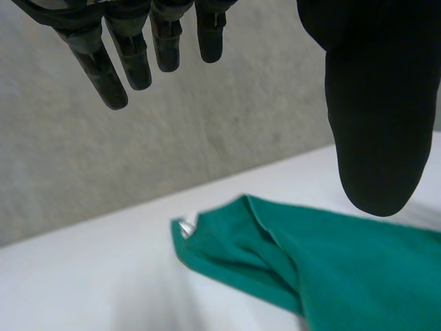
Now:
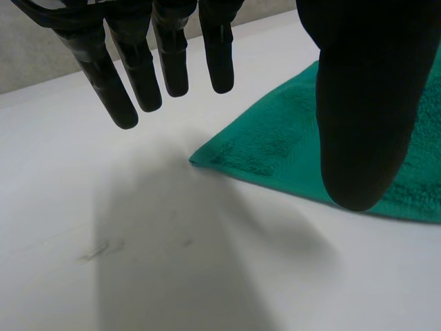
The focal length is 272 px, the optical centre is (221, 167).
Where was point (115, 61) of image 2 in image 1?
[119, 212]
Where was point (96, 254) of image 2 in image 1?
out of view
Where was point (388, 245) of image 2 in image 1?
out of view
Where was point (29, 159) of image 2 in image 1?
out of view
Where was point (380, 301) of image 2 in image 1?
out of view
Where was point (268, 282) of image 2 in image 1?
out of view
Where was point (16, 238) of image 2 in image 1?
out of view
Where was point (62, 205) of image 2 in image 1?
out of view
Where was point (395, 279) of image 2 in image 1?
out of view
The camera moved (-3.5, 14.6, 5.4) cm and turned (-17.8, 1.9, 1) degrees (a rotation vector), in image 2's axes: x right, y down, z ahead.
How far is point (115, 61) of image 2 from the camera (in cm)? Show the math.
In image 1: (119, 212)
Lens distortion: small
With the camera's turn undone = (119, 212) rotated by (17.8, -1.9, -1) degrees = (109, 129)
Parallax in y = 129 - 61 = 68 px
Pixels from centre = 129 - 167 = -38 px
Depth = (focal length × move down - pixels from centre × move ahead) / parallax = (272 × 14.6 - (-38) × 5.4) / 68 = (3971.2 - (-205.2)) / 68 = 4176.4 / 68 = 61.4 cm
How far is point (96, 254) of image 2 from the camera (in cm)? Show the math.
In image 1: out of view, so can't triangulate
Depth ≈ 15.5 cm
